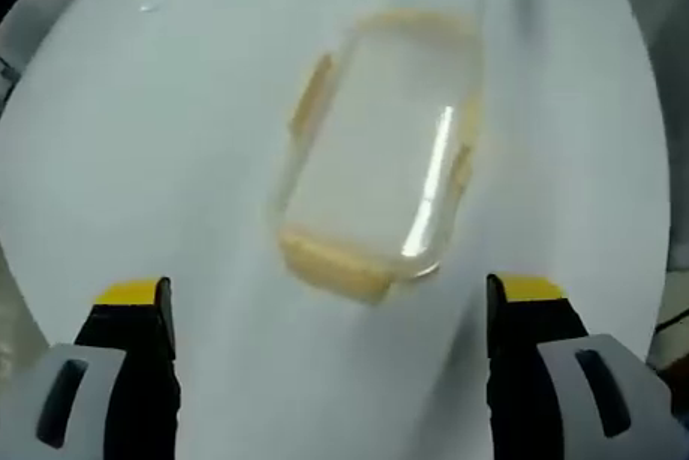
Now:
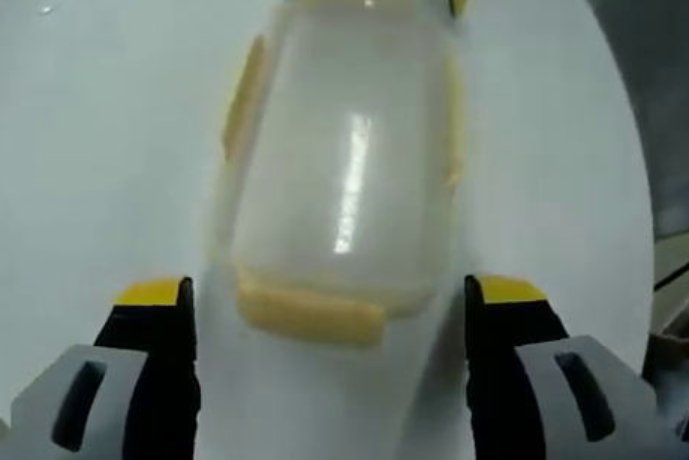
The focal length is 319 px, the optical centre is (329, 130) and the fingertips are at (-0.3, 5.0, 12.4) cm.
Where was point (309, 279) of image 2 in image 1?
[340, 240]
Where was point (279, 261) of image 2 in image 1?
[322, 224]
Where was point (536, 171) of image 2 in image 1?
[561, 187]
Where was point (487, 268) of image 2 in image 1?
[510, 270]
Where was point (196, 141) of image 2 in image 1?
[266, 137]
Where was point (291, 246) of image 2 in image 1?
[334, 214]
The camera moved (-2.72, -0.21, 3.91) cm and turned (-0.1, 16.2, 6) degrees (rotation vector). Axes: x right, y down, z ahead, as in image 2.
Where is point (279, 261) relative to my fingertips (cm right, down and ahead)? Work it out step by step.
Same point in image 1: (322, 224)
Lens distortion: too large to triangulate
Depth by eye: about 13.9 cm
Right of the camera: about -2.4 cm
Down from the camera: about 6.1 cm
Offset = (right, down, depth) - fingertips = (-2.4, 6.1, 13.9) - (-0.3, 5.0, 12.4) = (-2.1, 1.1, 1.5) cm
Would closing now pinch that exact spot? maybe
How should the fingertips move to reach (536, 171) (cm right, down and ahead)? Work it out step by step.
Same point in image 1: (561, 187)
Lens distortion: too large to triangulate
Depth by eye: about 14.9 cm
Right of the camera: about 11.5 cm
Down from the camera: about 2.3 cm
Offset = (right, down, depth) - fingertips = (11.5, 2.3, 14.9) - (-0.3, 5.0, 12.4) = (11.8, -2.7, 2.5) cm
Would closing now pinch that exact spot? no
